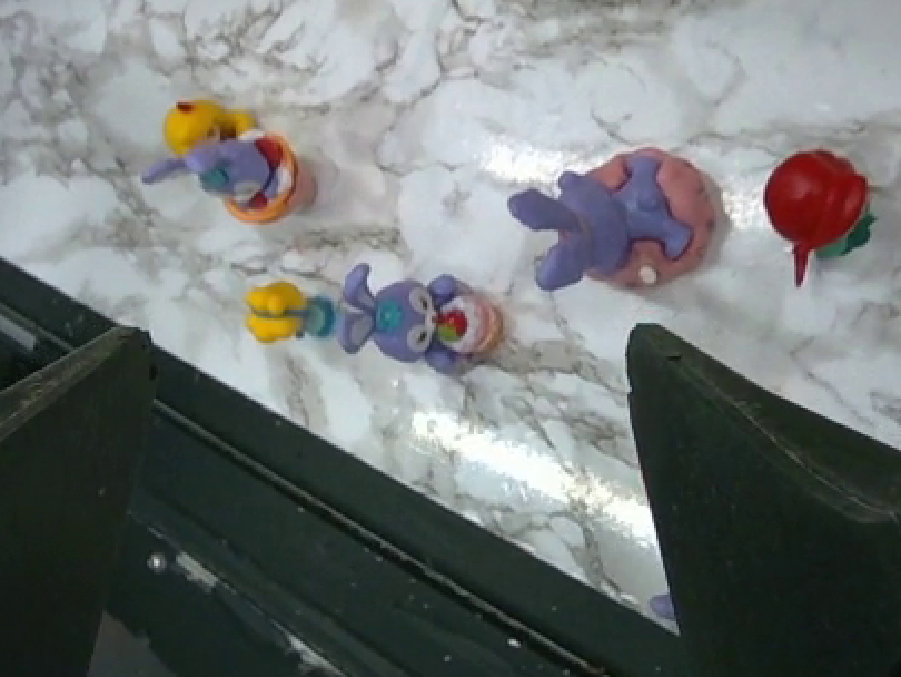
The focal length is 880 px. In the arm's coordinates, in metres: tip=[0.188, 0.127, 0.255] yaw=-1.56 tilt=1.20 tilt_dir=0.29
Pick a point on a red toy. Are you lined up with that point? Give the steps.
Red toy: at (813, 197)
Going straight down, the gripper lands at: (764, 393)
Gap right in the image ≈ 0.036 m
Gap up in the image ≈ 0.063 m
Image right, in the arm's axes = (cos(yaw), sin(yaw)) = (cos(-1.56), sin(-1.56)) = (0.011, -1.000)
Image up, in the arm's axes = (-sin(yaw), cos(yaw)) = (1.000, 0.011)
Move = gap right * image right + gap up * image up = 0.036 * (0.011, -1.000) + 0.063 * (1.000, 0.011) = (0.063, -0.035) m
Target = tip + move = (0.188, 0.127) + (0.063, -0.035) = (0.251, 0.092) m
Length of the move = sqrt(0.063^2 + (-0.035)^2) = 0.072 m
Lined up (within 0.02 m)? 0.072 >= 0.02, so no
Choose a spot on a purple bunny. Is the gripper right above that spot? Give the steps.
Purple bunny: at (601, 221)
Going straight down, the gripper lands at: (764, 393)
Gap right in the image ≈ -0.043 m
Gap up in the image ≈ 0.066 m
Image right, in the arm's axes = (cos(yaw), sin(yaw)) = (cos(-1.56), sin(-1.56)) = (0.011, -1.000)
Image up, in the arm's axes = (-sin(yaw), cos(yaw)) = (1.000, 0.011)
Move = gap right * image right + gap up * image up = -0.043 * (0.011, -1.000) + 0.066 * (1.000, 0.011) = (0.066, 0.044) m
Target = tip + move = (0.188, 0.127) + (0.066, 0.044) = (0.254, 0.171) m
Length of the move = sqrt(0.066^2 + 0.044^2) = 0.079 m
Lined up (within 0.02 m)? 0.079 >= 0.02, so no
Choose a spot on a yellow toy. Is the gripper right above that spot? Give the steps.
Yellow toy: at (201, 121)
Going straight down, the gripper lands at: (764, 393)
Gap right in the image ≈ -0.280 m
Gap up in the image ≈ 0.159 m
Image right, in the arm's axes = (cos(yaw), sin(yaw)) = (cos(-1.56), sin(-1.56)) = (0.011, -1.000)
Image up, in the arm's axes = (-sin(yaw), cos(yaw)) = (1.000, 0.011)
Move = gap right * image right + gap up * image up = -0.280 * (0.011, -1.000) + 0.159 * (1.000, 0.011) = (0.156, 0.282) m
Target = tip + move = (0.188, 0.127) + (0.156, 0.282) = (0.344, 0.409) m
Length of the move = sqrt(0.156^2 + 0.282^2) = 0.322 m
Lined up (within 0.02 m)? 0.322 >= 0.02, so no
